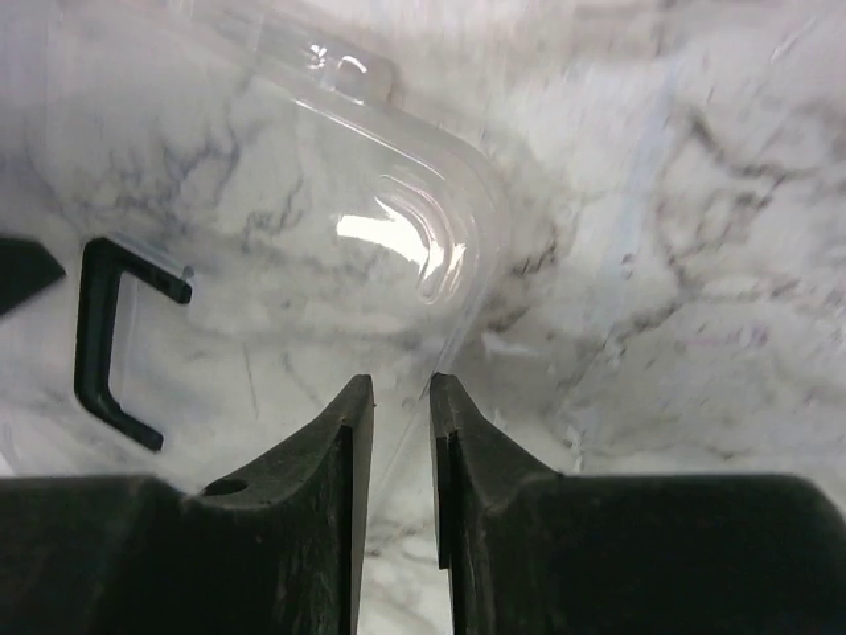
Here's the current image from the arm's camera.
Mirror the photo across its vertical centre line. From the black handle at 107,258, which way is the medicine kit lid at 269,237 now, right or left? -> left
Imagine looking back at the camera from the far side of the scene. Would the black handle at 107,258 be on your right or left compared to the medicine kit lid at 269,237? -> right
